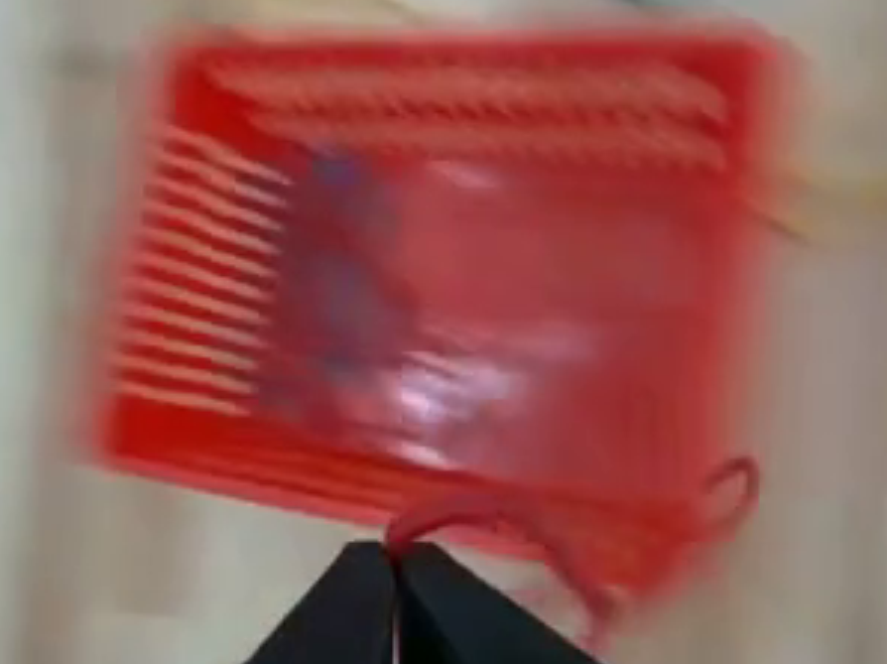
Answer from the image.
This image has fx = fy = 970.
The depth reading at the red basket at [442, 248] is 0.28 m.
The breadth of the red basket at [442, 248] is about 0.16 m.
